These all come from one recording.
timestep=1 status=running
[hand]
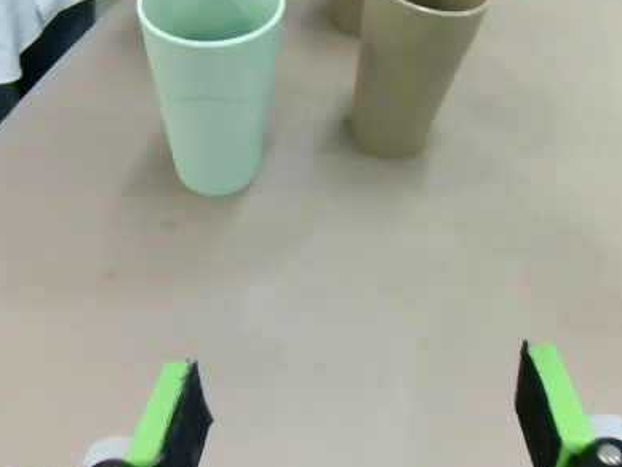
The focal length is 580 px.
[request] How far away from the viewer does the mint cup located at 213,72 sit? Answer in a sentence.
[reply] From the viewpoint of this photo, the mint cup located at 213,72 is 319 mm away.
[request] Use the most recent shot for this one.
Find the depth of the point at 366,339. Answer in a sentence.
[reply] From the lens, the point at 366,339 is about 394 mm away.
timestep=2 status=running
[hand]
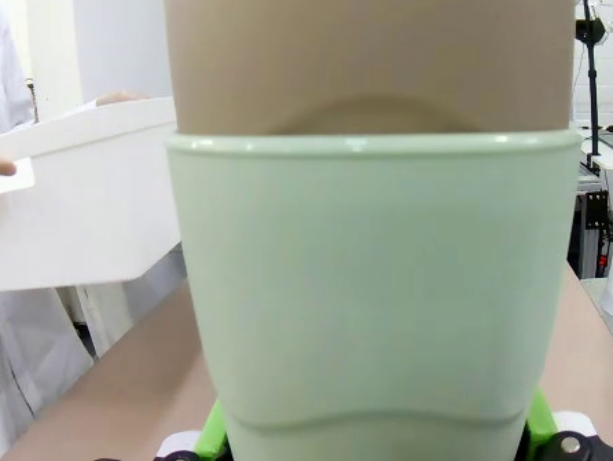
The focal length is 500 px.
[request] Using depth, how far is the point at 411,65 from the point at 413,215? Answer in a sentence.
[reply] In the real scene, the point at 411,65 and the point at 413,215 are separated by 18 mm, point to point.
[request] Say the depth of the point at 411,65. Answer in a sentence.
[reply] The camera sees the point at 411,65 at a depth of 58 mm.
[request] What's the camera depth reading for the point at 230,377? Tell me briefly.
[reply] The depth of the point at 230,377 is 81 mm.
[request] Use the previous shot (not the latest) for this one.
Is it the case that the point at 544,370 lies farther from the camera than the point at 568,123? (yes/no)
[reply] No.
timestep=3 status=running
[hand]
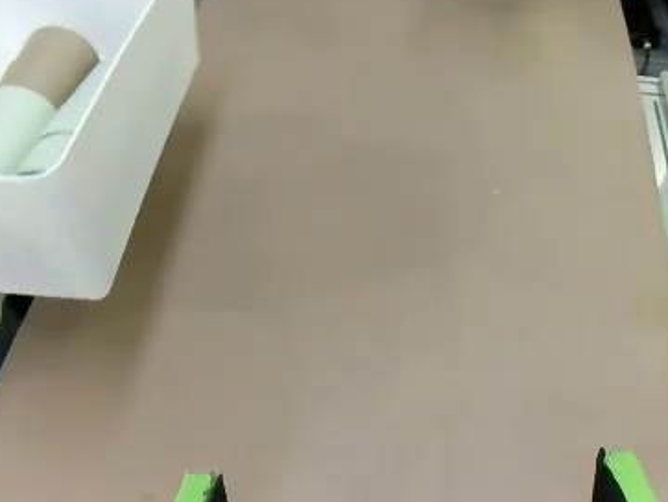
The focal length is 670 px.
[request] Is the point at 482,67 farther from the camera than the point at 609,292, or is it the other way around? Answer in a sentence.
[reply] Comparing the point at 609,292 and the point at 482,67, the more distant object is the point at 482,67.
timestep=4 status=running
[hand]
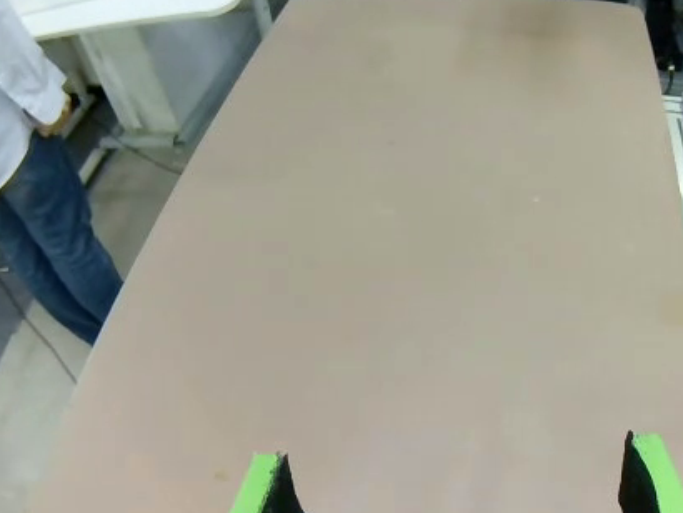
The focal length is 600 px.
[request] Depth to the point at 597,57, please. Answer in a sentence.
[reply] The point at 597,57 has a depth from the camera of 784 mm.
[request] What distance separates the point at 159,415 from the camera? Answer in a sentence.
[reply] The estimated depth of the point at 159,415 from the camera is 544 mm.
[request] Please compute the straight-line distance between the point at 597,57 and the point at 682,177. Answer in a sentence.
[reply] The Euclidean distance from the point at 597,57 to the point at 682,177 measures 219 mm.
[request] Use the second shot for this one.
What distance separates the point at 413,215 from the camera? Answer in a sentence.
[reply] Along the camera's viewing axis, the point at 413,215 is 60 mm out.
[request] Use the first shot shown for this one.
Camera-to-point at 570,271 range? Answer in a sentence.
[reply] Measured from the camera, the point at 570,271 is 440 mm away.
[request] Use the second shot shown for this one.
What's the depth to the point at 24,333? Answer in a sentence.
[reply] The range from the camera to the point at 24,333 is 625 mm.
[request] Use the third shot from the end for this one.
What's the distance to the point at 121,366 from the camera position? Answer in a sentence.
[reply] The z-distance from the camera to the point at 121,366 is 543 mm.
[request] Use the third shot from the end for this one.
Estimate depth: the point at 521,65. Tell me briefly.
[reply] The point at 521,65 sits 58 mm from the camera.
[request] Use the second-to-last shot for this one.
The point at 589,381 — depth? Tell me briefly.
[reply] The point at 589,381 sits 508 mm from the camera.
